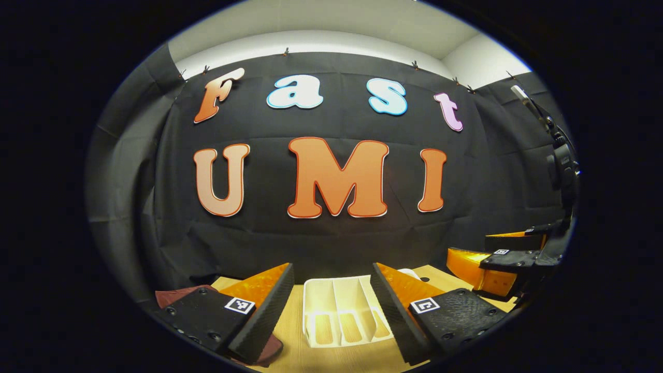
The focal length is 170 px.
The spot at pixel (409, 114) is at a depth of 61cm.
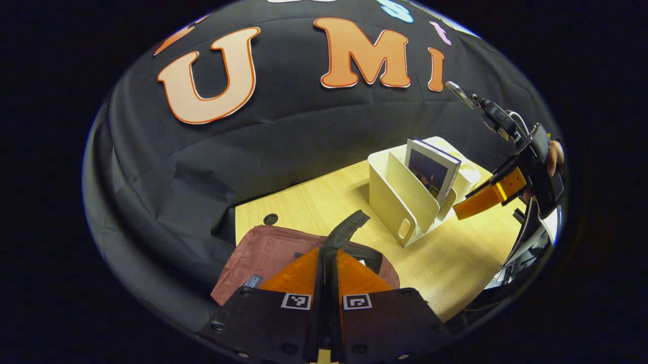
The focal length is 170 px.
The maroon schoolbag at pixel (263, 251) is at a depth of 33cm.
